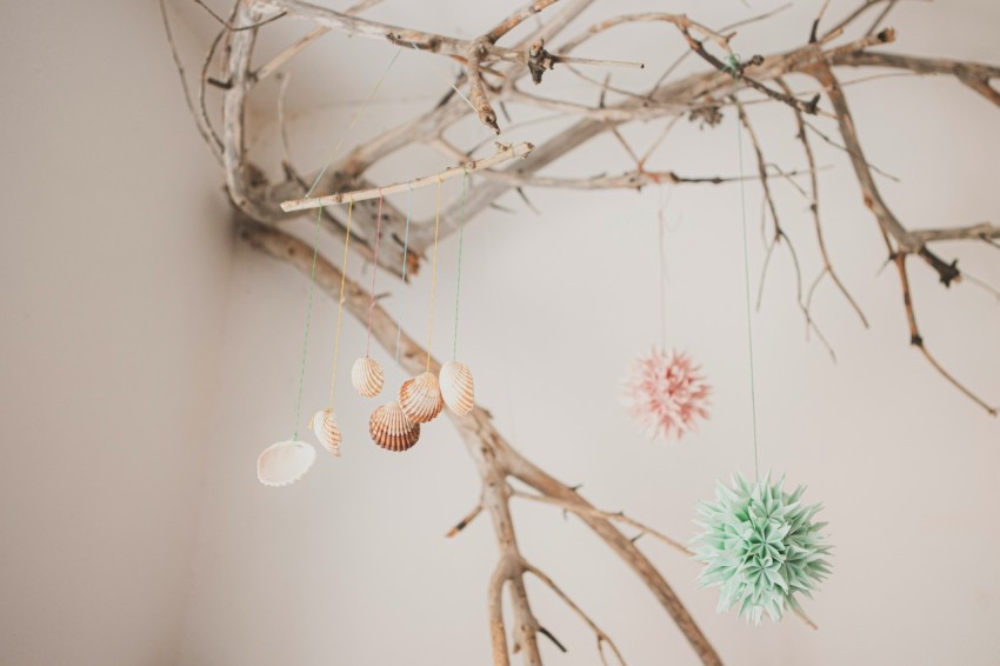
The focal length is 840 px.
| more remote of the pink pom pom and the spiky green ornament at column 760, row 547 | the pink pom pom |
| Distance (the spiky green ornament at column 760, row 547, the spot at pixel column 813, row 5) | 53.7 cm |
| distance camera to the smooth pale wood at column 413, row 184 | 53.3 cm |
| farther item, the spot at pixel column 334, row 68 vs the pink hanging thread at column 374, row 273 | the spot at pixel column 334, row 68 |
